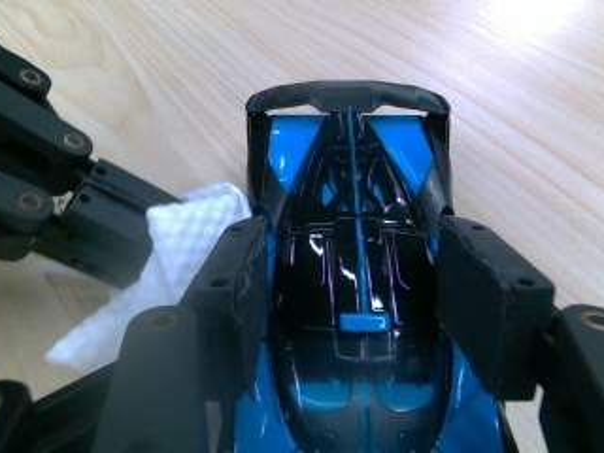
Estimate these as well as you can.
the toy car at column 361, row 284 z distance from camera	0.098 metres.
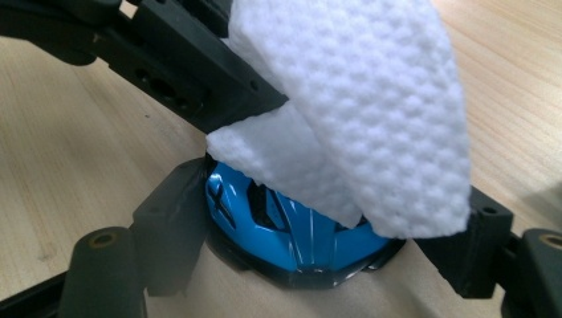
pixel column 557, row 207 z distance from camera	0.108 metres.
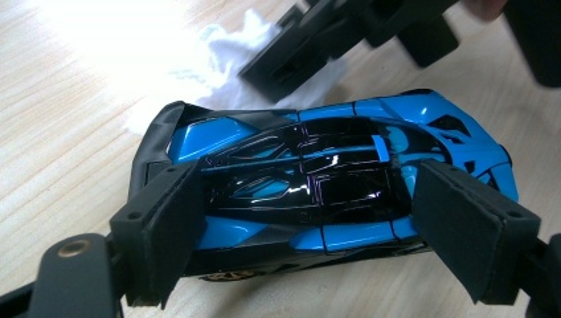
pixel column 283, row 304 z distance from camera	0.109 metres.
